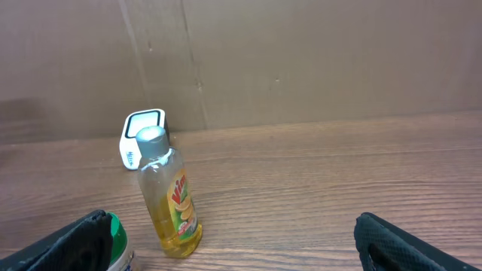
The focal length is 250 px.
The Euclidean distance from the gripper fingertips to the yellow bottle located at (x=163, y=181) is 18.6 centimeters.
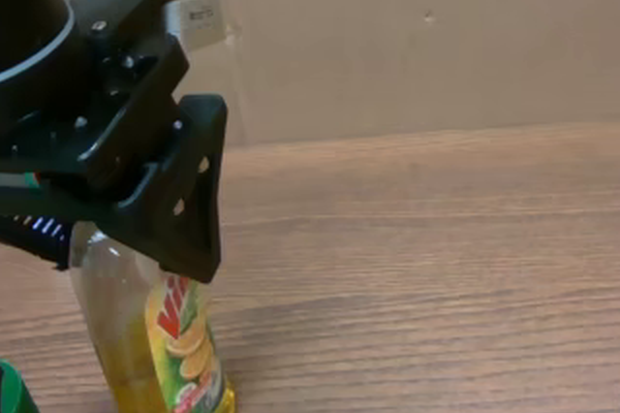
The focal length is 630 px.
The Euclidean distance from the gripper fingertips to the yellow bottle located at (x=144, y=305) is 19.1 centimeters.
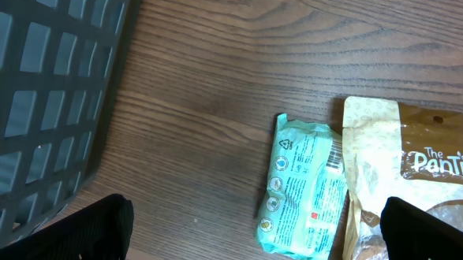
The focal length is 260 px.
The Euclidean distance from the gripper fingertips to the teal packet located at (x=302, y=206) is 14.5 centimeters.
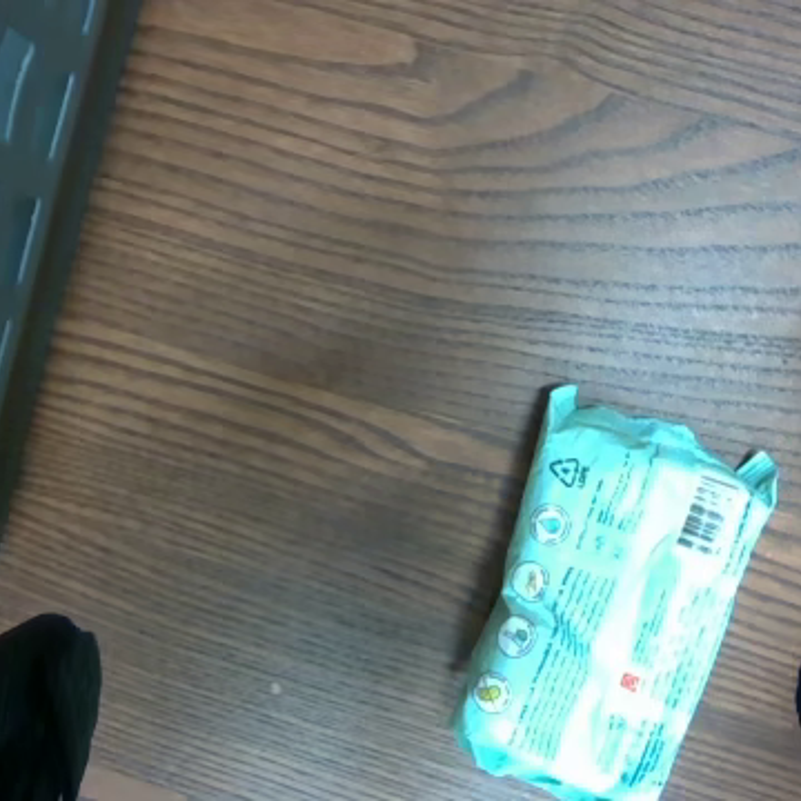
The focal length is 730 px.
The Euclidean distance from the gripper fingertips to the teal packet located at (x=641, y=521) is 14.5 centimeters.
